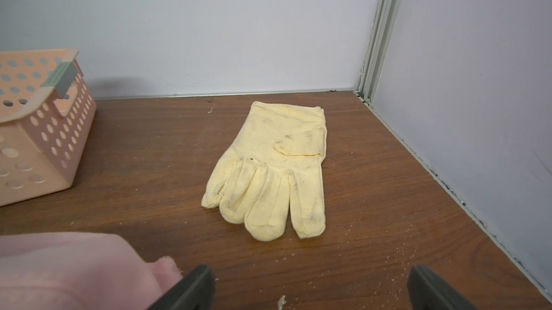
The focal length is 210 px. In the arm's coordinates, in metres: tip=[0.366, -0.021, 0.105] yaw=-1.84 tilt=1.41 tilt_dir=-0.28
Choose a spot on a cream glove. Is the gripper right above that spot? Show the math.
Cream glove: pixel (277, 168)
Where the gripper would land: below the image
Gap right in the image ≈ -0.029 m
Gap up in the image ≈ 0.160 m
Image right, in the arm's axes = (cos(yaw), sin(yaw)) = (cos(-1.84), sin(-1.84)) = (-0.266, -0.964)
Image up, in the arm's axes = (-sin(yaw), cos(yaw)) = (0.964, -0.266)
Move = gap right × image right + gap up × image up = -0.029 × (-0.266, -0.964) + 0.160 × (0.964, -0.266) = (0.162, -0.015) m
Goal = tip + move = (0.366, -0.021) + (0.162, -0.015) = (0.528, -0.036) m
Distance to move = √(0.162² + (-0.015)²) = 0.163 m
Lined up (within 0.02 m)? 0.163 ≥ 0.02, so no
